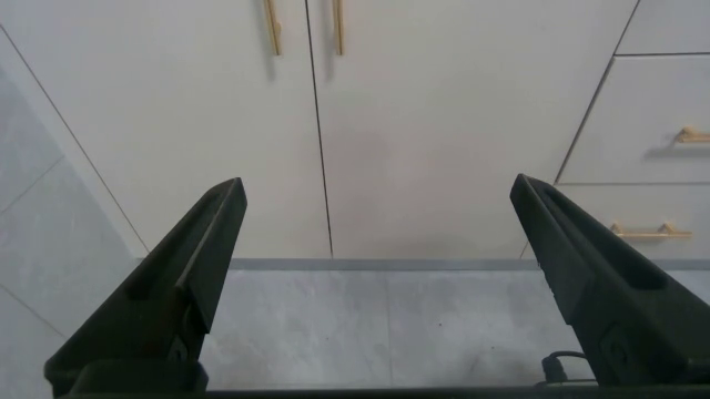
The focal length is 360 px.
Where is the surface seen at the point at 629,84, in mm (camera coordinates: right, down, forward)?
(384, -164, 494)

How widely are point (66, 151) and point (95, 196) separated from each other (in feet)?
0.325

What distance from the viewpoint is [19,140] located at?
51.4 cm

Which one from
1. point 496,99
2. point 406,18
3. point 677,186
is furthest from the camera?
point 677,186

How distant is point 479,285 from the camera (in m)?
0.828

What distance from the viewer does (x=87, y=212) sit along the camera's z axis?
0.638 m

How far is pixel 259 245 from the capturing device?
73.5cm

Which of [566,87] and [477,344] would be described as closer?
[566,87]

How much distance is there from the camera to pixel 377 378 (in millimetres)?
687

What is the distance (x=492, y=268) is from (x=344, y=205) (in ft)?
1.375

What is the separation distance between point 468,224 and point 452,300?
0.206 meters

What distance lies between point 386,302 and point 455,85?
0.490 meters

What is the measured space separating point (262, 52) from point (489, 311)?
675mm

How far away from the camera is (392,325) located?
76.0 cm

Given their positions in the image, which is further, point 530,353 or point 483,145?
point 530,353

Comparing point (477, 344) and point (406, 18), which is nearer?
point (406, 18)

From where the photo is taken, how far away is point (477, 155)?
1.901ft

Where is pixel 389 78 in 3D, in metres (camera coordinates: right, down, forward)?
(0.051, -0.170, 0.491)

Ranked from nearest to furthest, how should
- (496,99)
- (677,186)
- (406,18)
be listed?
1. (406,18)
2. (496,99)
3. (677,186)

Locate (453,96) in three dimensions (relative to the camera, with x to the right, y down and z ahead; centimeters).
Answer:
(14.2, -15.0, 50.9)

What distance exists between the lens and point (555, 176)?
61.0 cm

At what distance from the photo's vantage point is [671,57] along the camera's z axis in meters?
0.469

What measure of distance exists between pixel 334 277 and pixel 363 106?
1.479 ft
